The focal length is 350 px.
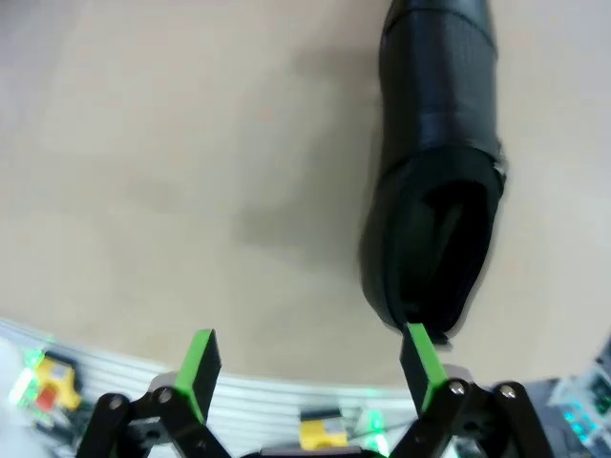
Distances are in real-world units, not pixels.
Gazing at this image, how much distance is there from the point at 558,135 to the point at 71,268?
46.3cm

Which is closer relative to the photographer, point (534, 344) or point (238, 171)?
point (238, 171)

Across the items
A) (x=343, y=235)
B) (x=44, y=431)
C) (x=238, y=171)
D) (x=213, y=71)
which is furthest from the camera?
(x=44, y=431)

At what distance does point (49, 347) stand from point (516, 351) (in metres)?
0.731

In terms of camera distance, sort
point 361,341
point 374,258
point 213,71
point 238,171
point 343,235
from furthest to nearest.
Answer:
point 361,341
point 343,235
point 238,171
point 213,71
point 374,258

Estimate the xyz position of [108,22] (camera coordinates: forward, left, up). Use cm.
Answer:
(19.5, 14.8, 16.0)

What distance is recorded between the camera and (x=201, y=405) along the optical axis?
0.345 feet

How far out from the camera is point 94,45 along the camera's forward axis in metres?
0.200

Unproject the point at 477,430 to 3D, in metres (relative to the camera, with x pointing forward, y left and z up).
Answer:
(0.089, -0.055, -0.063)

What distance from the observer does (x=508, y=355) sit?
1.100ft

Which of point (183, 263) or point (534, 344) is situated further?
point (534, 344)

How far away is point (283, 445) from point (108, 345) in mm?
434

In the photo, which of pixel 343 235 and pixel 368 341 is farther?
pixel 368 341

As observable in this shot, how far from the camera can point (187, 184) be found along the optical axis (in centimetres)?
24.9

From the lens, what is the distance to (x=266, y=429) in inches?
22.23

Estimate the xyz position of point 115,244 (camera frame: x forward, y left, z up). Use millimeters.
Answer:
(265, 162, -8)

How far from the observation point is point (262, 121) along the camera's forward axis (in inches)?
9.20

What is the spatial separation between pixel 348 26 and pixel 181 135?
14.3 cm

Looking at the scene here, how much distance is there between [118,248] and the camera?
0.266 meters

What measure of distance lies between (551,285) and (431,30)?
290 mm

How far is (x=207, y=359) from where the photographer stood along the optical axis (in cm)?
12.1

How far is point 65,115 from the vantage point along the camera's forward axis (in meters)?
0.220

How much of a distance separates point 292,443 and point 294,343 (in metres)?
0.406
